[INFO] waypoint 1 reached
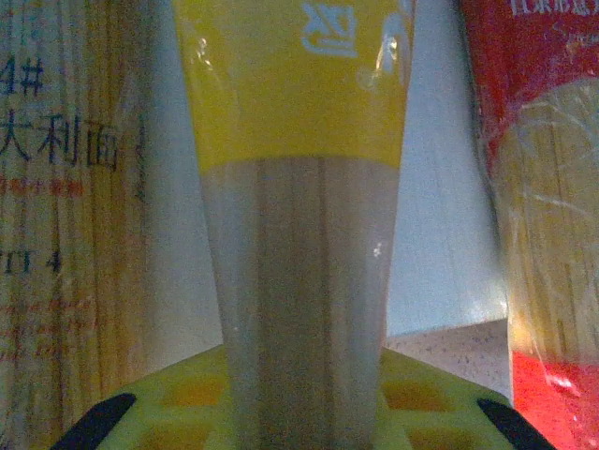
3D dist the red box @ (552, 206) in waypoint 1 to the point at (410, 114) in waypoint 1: 0.07 meters
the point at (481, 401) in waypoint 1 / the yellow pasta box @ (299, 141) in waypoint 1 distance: 0.05 meters
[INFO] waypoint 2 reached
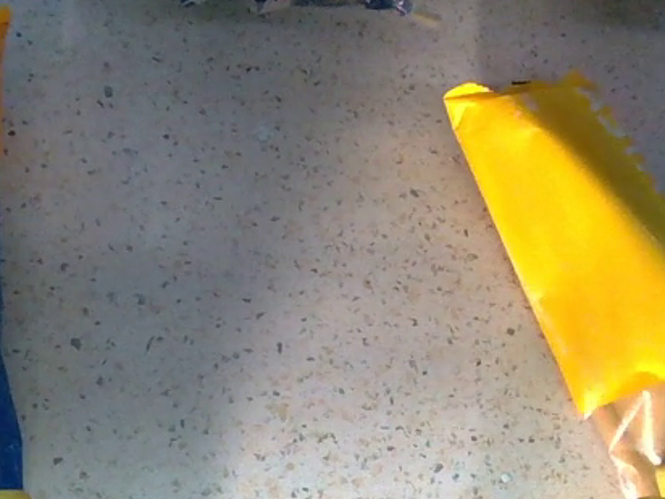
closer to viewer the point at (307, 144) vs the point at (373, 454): the point at (373, 454)
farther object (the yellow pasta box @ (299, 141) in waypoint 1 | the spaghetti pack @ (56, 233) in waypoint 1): the spaghetti pack
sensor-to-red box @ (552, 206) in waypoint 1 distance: 0.14 meters
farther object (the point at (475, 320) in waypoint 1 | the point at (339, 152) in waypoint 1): the point at (475, 320) in waypoint 1
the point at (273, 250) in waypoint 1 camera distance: 0.06 meters
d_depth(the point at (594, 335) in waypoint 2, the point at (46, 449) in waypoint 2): 0.05 meters
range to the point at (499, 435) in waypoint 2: 0.25 meters
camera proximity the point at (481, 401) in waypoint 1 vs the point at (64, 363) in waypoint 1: the point at (481, 401) in waypoint 1
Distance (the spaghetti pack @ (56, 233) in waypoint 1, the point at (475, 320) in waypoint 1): 0.15 meters
